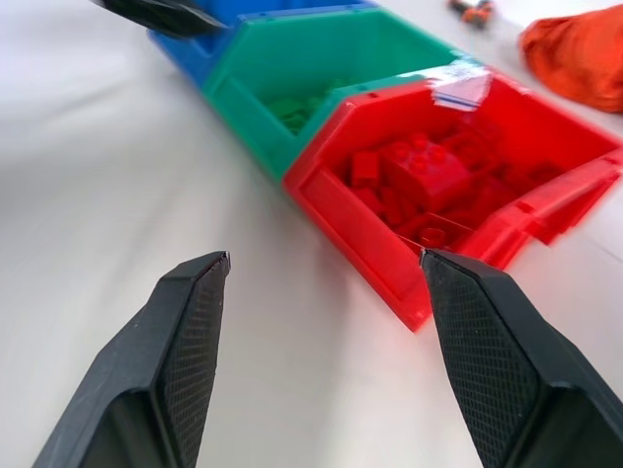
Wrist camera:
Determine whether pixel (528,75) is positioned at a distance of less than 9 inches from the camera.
No

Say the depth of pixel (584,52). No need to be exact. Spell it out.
Seventeen inches

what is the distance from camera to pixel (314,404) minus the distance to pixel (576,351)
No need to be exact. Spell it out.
Five inches

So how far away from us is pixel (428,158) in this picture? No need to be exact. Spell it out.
Ten inches

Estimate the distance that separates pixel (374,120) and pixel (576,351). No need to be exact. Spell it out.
Eight inches

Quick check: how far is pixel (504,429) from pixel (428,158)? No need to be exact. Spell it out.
Nine inches

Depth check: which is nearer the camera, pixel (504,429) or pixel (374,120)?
Pixel (504,429)

